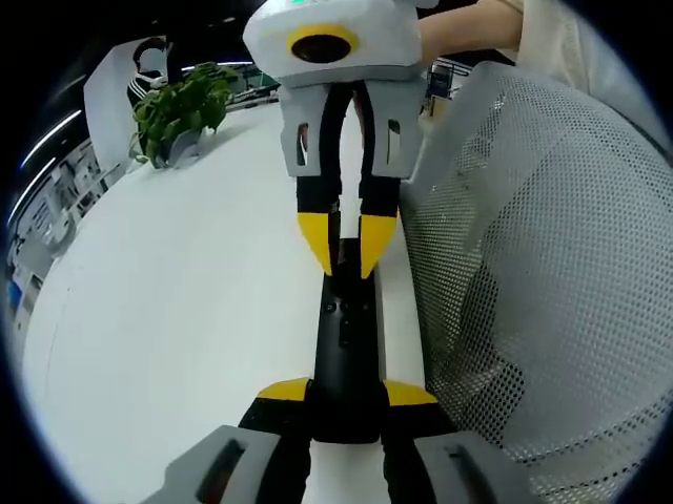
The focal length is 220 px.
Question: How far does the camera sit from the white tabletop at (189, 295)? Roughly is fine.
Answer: I'd estimate 164 millimeters.

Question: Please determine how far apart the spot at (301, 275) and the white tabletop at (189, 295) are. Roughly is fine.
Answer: approx 109 millimeters

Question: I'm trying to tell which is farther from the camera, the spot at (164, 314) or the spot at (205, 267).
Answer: That's the spot at (205, 267).

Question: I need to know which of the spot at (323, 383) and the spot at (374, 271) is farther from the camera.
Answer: The more distant is the spot at (374, 271).

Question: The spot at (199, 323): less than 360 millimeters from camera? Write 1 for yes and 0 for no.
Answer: 1

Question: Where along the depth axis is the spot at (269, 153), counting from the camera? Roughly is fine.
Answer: That's 371 millimeters.

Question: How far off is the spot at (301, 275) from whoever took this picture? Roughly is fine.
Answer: It's about 180 millimeters away.

